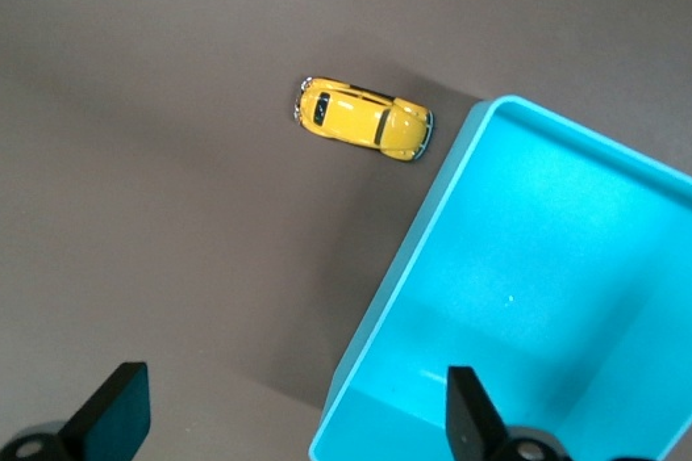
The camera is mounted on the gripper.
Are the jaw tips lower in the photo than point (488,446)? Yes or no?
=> No.
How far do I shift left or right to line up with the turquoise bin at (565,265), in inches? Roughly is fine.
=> I'd say 8 inches to the right.
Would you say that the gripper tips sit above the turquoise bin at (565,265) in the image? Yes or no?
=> No.
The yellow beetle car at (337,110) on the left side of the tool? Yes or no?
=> No.
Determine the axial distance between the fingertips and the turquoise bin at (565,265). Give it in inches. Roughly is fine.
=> About 11 inches, forward only.
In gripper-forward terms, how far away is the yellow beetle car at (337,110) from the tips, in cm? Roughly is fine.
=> Looks like 25 centimeters.
